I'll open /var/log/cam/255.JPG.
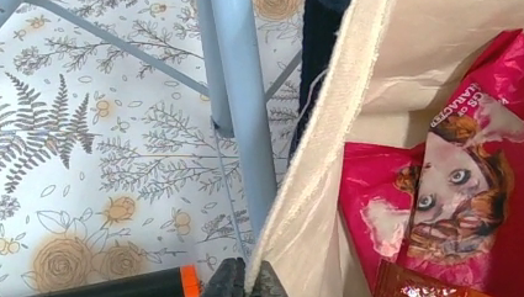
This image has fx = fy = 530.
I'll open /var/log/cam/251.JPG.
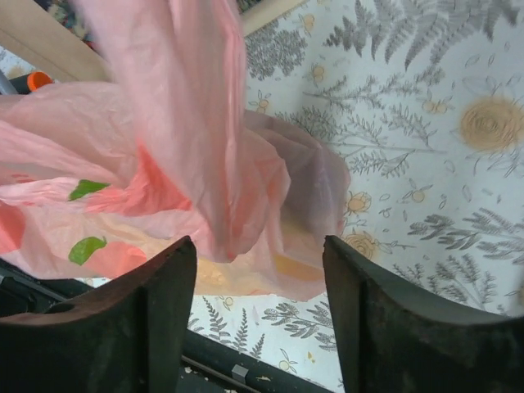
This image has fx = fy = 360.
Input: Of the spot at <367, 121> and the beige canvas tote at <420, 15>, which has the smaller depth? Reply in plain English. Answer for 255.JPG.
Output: The beige canvas tote at <420, 15>, by the look of it.
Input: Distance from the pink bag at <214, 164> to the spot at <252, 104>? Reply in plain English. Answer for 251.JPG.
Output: ~8.9 inches
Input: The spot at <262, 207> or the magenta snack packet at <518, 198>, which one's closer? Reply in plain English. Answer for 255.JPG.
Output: The spot at <262, 207> is the nearer one.
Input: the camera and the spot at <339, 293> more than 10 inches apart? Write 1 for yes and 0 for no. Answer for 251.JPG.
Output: 0
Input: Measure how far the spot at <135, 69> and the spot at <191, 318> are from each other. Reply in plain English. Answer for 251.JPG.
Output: About 10.5 inches, straight-line.
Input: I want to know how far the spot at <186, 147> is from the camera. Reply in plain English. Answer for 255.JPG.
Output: Roughly 15.5 inches from the viewpoint.
